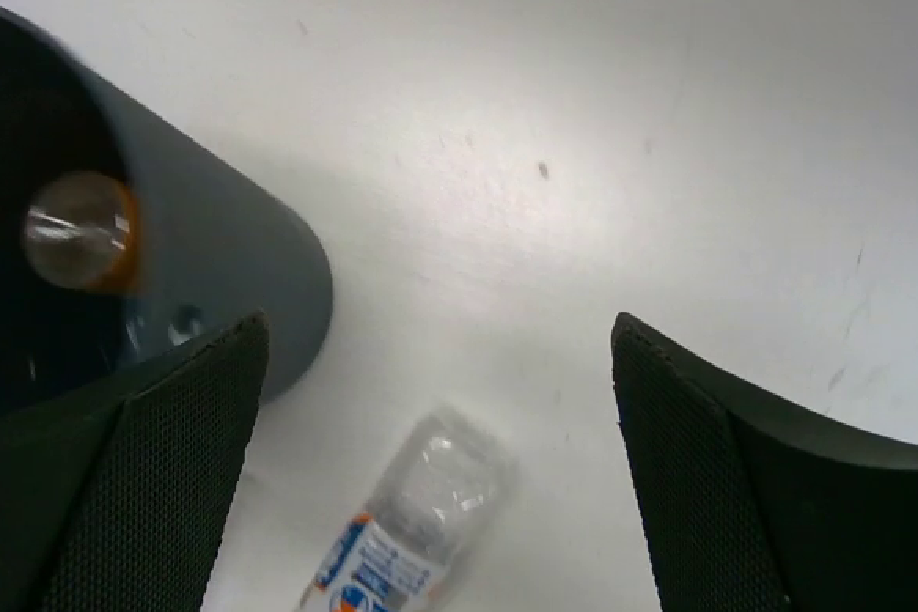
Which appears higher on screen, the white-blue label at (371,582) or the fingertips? The fingertips
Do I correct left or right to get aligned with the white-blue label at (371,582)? Left
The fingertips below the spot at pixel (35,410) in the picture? No
